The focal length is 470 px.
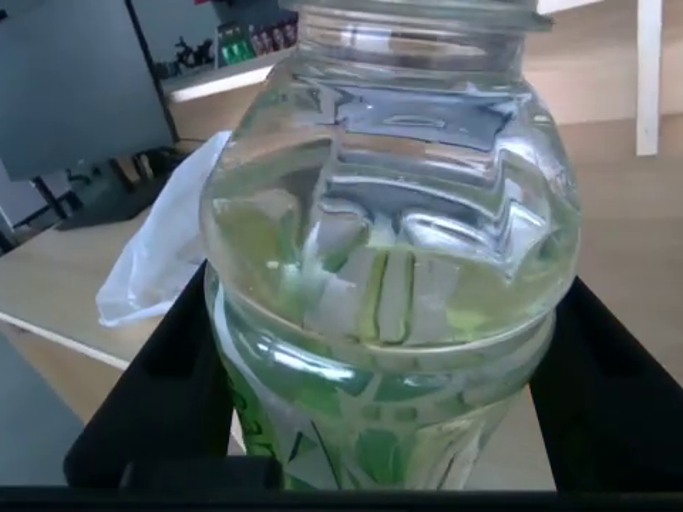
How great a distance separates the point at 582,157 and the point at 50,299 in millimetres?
776

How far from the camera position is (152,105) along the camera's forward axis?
794 millimetres

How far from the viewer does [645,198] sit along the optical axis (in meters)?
0.417

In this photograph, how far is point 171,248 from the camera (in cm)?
61.9

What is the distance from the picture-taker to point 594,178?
46.8 cm

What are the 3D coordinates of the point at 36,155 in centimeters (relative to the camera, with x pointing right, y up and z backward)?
(-66.0, 21.7, -100.2)

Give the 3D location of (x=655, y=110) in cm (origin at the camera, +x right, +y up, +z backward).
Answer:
(30.7, 14.3, -45.1)

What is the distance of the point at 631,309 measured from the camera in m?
0.325

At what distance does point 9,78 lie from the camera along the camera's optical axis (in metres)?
0.922

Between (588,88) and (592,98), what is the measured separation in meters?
0.013

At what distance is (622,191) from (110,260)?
2.359 ft

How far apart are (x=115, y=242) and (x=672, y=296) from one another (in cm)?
80.8

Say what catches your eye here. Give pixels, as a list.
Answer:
- bottle (382, 285)

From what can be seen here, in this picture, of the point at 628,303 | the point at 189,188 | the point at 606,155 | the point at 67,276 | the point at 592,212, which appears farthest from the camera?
the point at 67,276

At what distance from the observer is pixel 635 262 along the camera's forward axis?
1.179 ft

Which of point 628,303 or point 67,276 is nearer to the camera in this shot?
point 628,303

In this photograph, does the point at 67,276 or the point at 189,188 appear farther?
the point at 67,276

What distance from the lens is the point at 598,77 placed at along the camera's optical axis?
21.23 inches
